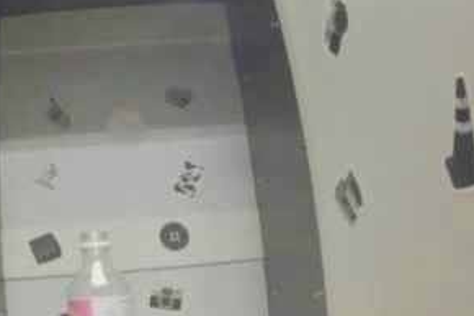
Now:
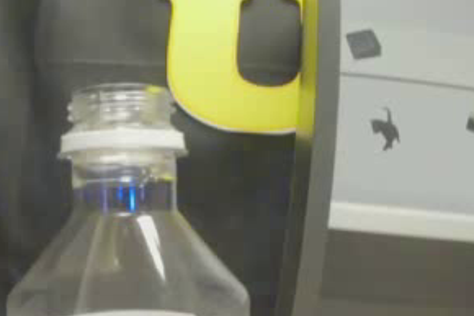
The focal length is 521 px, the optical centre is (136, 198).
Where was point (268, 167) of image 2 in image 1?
out of view
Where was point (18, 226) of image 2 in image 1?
out of view
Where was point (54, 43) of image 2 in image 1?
out of view
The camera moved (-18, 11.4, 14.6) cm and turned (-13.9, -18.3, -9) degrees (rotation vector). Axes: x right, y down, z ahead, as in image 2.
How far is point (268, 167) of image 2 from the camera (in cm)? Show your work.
Same point in image 1: out of view, so can't triangulate
Depth by eye ≈ 78.3 cm
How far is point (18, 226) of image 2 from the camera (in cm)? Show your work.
Same point in image 1: out of view, so can't triangulate
Depth by eye ≈ 93.1 cm
